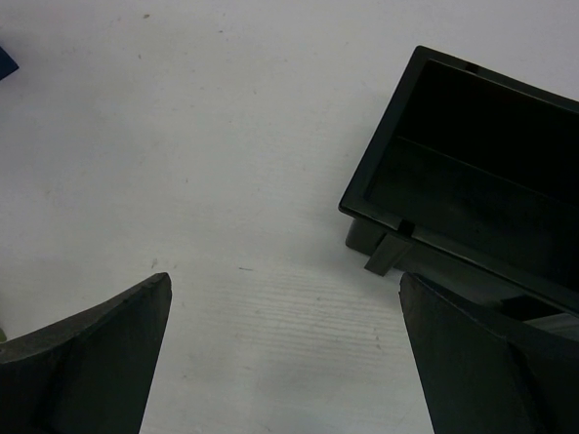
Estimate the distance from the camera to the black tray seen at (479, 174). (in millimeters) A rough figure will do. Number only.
278
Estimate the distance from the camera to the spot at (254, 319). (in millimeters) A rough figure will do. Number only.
239
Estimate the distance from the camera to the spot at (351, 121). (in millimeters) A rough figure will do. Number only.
294
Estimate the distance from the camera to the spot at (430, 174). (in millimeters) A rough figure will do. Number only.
279
